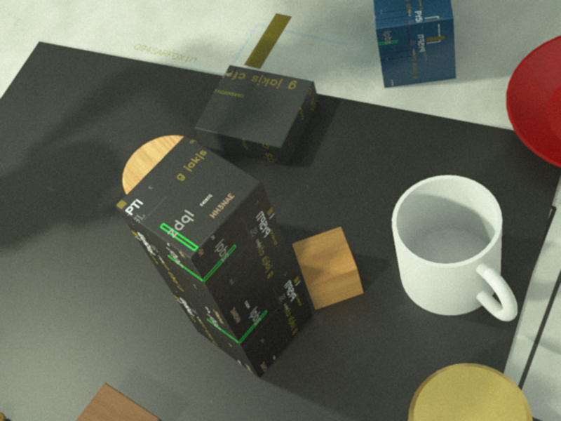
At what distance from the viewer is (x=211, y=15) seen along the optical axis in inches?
36.38

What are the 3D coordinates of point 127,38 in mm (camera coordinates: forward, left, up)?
(930, 164, 185)

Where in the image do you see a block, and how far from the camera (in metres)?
[328,268], 0.681 metres

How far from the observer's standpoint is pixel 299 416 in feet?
2.179

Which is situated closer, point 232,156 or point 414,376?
point 414,376

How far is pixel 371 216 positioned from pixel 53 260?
0.291 m

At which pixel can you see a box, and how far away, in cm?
(219, 252), 54.9 cm

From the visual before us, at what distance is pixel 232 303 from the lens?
0.593 m

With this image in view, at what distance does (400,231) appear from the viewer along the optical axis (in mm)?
676

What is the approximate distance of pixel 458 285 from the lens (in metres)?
0.643

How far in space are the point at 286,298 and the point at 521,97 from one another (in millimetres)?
287

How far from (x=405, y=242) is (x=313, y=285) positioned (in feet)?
0.279

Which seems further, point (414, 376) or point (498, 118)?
point (498, 118)

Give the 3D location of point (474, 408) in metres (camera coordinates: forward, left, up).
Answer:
(0.606, -0.135, -0.138)

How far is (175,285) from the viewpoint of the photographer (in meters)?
0.629

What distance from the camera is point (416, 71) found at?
2.637 feet

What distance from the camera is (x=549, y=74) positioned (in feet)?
2.555

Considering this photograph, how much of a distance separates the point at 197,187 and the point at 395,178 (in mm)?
261
